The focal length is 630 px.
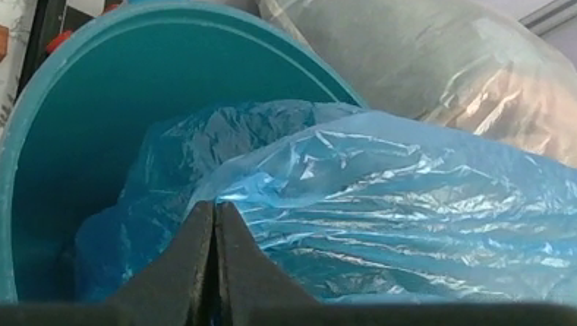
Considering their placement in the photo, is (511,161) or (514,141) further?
(514,141)

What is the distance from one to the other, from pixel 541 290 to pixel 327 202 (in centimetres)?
6.4

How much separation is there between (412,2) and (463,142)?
0.459m

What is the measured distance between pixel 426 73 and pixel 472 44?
0.057 m

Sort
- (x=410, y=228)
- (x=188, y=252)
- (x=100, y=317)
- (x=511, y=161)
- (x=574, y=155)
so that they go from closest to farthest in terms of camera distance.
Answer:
(x=100, y=317) → (x=188, y=252) → (x=410, y=228) → (x=511, y=161) → (x=574, y=155)

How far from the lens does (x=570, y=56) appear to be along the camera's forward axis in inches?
35.88

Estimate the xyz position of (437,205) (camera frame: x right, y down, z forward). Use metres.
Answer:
(0.041, 0.012, 0.182)

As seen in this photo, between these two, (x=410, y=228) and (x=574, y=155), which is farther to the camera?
(x=574, y=155)

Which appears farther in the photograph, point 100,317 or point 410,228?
point 410,228

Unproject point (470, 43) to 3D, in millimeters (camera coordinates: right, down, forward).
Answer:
(171, -115, 610)

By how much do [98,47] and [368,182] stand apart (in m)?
0.139

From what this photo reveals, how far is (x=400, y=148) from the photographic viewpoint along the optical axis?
0.188 m

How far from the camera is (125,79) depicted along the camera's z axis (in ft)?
1.003

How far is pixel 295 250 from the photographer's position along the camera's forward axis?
0.160 metres

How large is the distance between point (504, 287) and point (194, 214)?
0.298 feet

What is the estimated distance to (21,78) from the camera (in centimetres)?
51.7

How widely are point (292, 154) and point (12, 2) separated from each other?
0.471 metres

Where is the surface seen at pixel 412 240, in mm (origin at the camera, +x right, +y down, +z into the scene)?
(32, 20, 170)

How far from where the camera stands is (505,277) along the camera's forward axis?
177 mm

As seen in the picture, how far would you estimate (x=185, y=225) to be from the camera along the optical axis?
0.411 ft

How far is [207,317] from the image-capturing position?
80 millimetres

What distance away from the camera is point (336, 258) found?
6.39 inches

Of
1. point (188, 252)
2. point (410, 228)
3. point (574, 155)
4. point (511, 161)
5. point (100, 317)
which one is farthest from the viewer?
point (574, 155)
